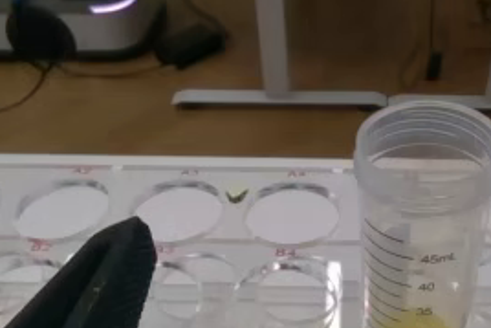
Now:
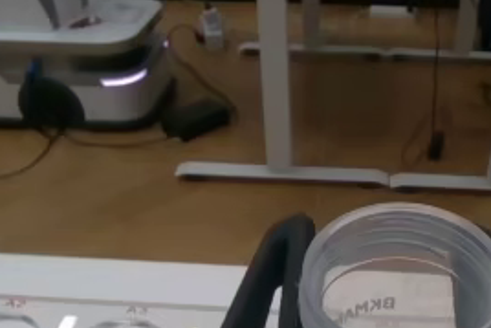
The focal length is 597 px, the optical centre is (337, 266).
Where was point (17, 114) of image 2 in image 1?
[6, 46]
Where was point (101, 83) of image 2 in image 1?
[90, 10]
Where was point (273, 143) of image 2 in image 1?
[270, 68]
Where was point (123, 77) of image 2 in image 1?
[112, 4]
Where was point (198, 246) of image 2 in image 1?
hidden
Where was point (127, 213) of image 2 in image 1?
[127, 143]
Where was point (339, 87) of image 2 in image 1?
[334, 7]
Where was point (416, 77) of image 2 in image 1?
out of view
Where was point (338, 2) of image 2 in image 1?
out of view
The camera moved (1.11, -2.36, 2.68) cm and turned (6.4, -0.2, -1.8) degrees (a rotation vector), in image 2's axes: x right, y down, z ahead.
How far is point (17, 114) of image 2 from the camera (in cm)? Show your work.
Same point in image 1: (6, 46)
Lens distortion: small
Corrected for the turn = (6, 46) rotated by (-6.4, 0.2, 1.8) degrees = (26, 110)
Shift in x = 26 - 17 = 9 px, too small to triangulate
Depth ≈ 186.8 cm
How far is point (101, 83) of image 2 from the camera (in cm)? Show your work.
Same point in image 1: (90, 10)
Lens distortion: small
Corrected for the turn = (90, 10) rotated by (-6.4, 0.2, 1.8) degrees = (109, 79)
Shift in x = 109 - 101 = 8 px, too small to triangulate
Depth ≈ 177.4 cm
